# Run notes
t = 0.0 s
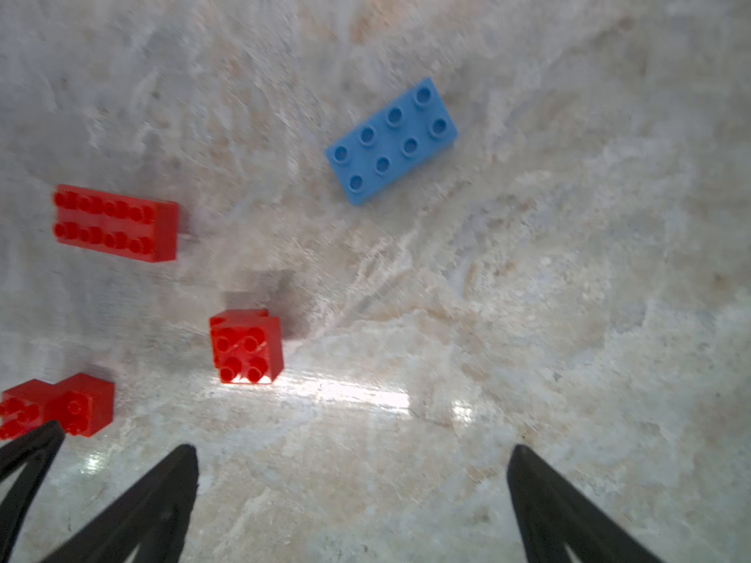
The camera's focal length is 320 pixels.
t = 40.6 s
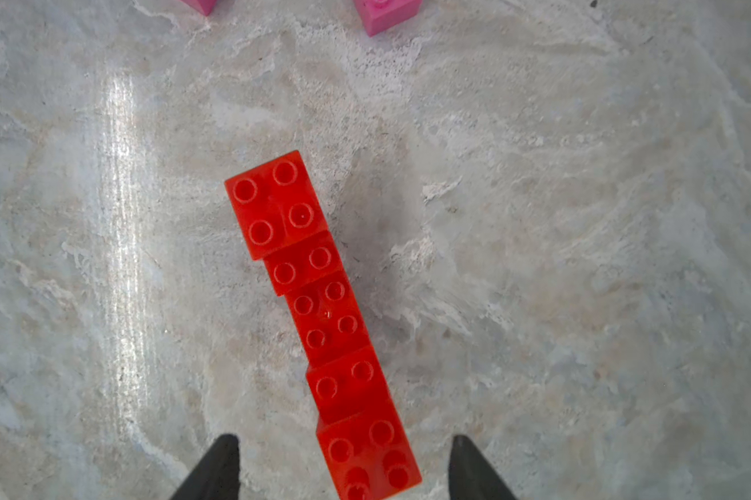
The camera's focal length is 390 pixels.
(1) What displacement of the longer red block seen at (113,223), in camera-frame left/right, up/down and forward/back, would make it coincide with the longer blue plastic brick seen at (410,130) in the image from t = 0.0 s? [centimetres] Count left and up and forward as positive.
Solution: [-16.4, 4.3, -1.4]
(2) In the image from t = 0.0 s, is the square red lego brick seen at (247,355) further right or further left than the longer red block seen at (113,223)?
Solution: right
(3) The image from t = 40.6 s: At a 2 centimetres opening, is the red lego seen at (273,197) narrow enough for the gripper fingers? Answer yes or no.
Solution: No
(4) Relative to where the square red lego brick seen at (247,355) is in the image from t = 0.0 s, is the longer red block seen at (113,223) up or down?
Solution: up
